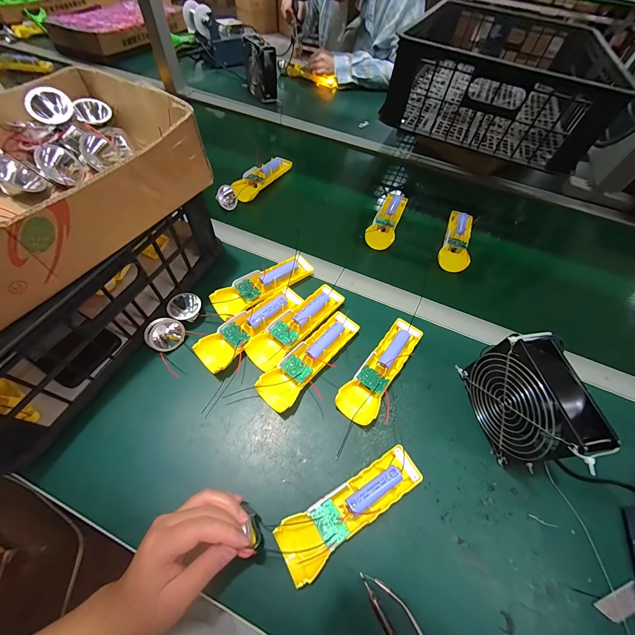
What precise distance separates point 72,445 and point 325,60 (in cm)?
108.8

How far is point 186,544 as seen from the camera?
8.81 inches

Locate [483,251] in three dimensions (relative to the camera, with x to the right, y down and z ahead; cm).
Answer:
(44.1, -17.4, 75.9)

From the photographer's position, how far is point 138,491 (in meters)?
0.320

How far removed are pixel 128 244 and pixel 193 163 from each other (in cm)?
11.9

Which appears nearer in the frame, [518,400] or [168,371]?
[518,400]

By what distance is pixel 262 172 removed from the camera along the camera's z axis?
0.593 m

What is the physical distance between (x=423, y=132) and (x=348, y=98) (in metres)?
0.485

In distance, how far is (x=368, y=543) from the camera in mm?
297

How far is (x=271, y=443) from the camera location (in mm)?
343

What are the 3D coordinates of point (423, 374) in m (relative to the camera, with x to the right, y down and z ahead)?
(0.148, 0.080, 0.400)

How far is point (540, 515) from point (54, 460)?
54.5cm

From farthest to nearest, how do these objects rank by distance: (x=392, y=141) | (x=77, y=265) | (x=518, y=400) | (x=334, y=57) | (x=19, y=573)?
(x=334, y=57)
(x=392, y=141)
(x=19, y=573)
(x=518, y=400)
(x=77, y=265)

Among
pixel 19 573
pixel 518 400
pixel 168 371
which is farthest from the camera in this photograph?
pixel 19 573

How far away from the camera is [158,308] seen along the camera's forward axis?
0.419 m

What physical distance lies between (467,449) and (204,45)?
1245 millimetres

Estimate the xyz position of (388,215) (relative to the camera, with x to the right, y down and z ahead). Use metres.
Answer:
(0.136, -0.196, 0.550)

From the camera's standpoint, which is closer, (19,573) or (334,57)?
(19,573)

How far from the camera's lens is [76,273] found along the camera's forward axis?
0.917ft

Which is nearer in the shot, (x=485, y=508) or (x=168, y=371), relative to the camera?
(x=485, y=508)

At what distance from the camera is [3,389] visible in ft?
1.102

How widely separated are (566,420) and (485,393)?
0.313ft

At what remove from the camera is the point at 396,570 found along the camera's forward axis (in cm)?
28.6
